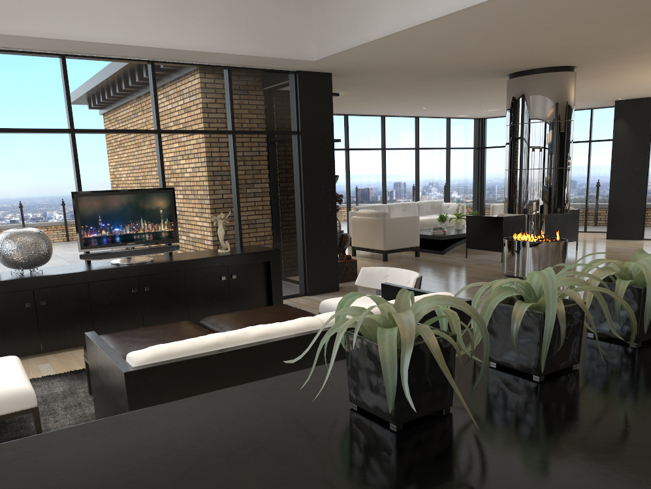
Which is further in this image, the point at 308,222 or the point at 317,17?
the point at 308,222

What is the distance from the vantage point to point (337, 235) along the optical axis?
8255 millimetres

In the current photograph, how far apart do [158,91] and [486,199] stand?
10.2 meters

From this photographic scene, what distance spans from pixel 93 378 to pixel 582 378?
2.52 meters

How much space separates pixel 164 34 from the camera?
222 inches

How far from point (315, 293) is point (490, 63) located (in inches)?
138

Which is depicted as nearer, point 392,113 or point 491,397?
point 491,397

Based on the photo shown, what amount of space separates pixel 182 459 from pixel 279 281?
17.9ft

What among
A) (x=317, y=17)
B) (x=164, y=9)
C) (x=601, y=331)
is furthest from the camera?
(x=317, y=17)

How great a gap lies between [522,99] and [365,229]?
3.67 meters

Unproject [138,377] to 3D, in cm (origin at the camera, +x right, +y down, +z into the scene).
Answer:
(-78, 55, 237)

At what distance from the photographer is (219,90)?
6.65m

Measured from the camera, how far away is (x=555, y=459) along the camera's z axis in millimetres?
854

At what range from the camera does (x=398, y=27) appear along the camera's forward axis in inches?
210

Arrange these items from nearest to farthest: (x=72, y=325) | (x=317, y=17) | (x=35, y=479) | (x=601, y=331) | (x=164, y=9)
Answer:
(x=35, y=479)
(x=601, y=331)
(x=72, y=325)
(x=164, y=9)
(x=317, y=17)

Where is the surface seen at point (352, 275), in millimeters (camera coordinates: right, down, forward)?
(396, 450, 8314)

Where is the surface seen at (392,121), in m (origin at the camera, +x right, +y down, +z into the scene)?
(1.49, -2.69, 13.06)

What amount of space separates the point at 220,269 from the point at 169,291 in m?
0.58

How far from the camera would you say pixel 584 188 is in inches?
524

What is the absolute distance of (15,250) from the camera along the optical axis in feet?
16.5

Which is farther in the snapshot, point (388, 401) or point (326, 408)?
point (326, 408)

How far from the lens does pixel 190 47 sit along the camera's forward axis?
5.78 m

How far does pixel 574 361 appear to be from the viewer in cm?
125
